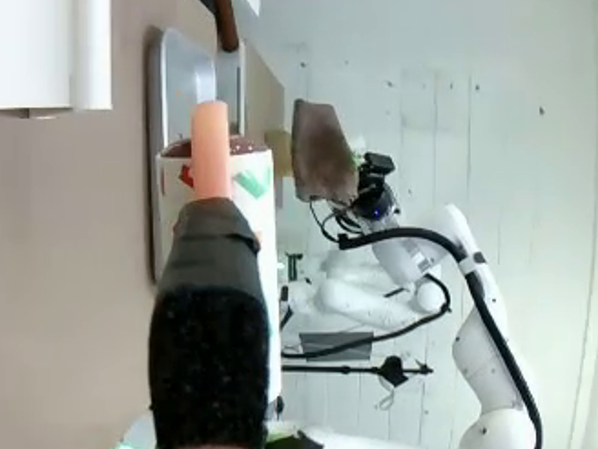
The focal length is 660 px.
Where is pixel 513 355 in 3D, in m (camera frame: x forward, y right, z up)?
(1.128, 0.390, -0.225)

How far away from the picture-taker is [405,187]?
427.6 centimetres

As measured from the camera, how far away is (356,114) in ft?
14.096

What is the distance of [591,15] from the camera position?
13.440ft

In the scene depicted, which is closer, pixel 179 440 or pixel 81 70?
pixel 179 440

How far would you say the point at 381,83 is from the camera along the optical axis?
4.273 m

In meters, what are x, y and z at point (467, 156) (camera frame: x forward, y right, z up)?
(4.242, 1.112, 0.464)

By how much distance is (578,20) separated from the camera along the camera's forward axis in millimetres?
4111

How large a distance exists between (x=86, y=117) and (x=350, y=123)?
3.763m

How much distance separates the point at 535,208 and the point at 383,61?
138.3cm

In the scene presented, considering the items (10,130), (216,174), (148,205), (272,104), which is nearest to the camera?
(216,174)

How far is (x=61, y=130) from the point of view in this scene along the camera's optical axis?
0.559 m

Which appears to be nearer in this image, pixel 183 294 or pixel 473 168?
pixel 183 294

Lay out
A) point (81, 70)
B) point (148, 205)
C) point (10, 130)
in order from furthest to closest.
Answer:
point (148, 205)
point (10, 130)
point (81, 70)

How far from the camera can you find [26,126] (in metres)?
0.493

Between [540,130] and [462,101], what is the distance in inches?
22.08

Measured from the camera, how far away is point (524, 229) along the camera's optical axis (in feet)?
13.812

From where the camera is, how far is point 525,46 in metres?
4.168

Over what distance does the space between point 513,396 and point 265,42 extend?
3.629 m

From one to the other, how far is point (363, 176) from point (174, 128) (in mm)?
355

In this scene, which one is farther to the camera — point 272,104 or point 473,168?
point 473,168

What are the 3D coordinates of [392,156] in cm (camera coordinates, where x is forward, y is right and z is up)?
(428.1, 61.8, 45.4)

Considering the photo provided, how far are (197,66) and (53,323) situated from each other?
2.046 ft
